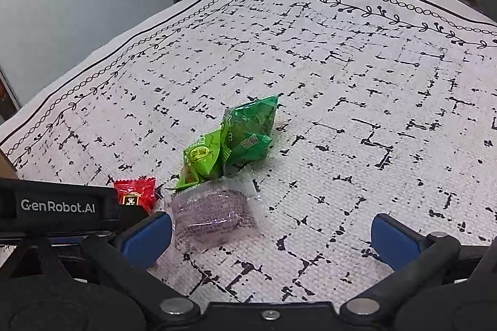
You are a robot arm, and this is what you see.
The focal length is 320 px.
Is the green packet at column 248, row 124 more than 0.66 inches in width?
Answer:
Yes.
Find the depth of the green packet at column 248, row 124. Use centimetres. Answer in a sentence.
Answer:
The distance between the lens and the green packet at column 248, row 124 is 21.5 centimetres.
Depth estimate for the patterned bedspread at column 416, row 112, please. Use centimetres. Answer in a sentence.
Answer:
The z-distance from the camera to the patterned bedspread at column 416, row 112 is 23.5 centimetres.
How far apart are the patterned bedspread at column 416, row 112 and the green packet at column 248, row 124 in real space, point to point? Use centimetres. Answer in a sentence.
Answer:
The segment joining the patterned bedspread at column 416, row 112 and the green packet at column 248, row 124 has a length of 13.3 centimetres.
